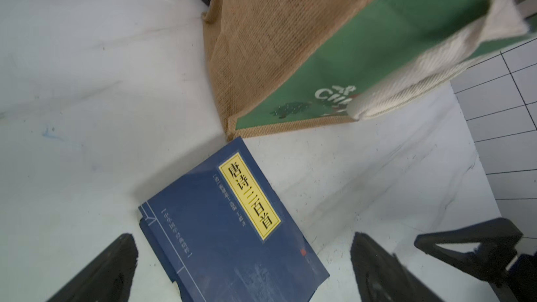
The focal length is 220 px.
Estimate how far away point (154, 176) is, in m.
0.240
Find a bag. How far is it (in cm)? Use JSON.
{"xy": [351, 14], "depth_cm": 11.7}
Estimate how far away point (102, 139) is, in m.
0.230
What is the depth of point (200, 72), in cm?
30.1
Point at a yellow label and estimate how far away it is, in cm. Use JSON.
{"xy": [251, 197], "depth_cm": 25.3}
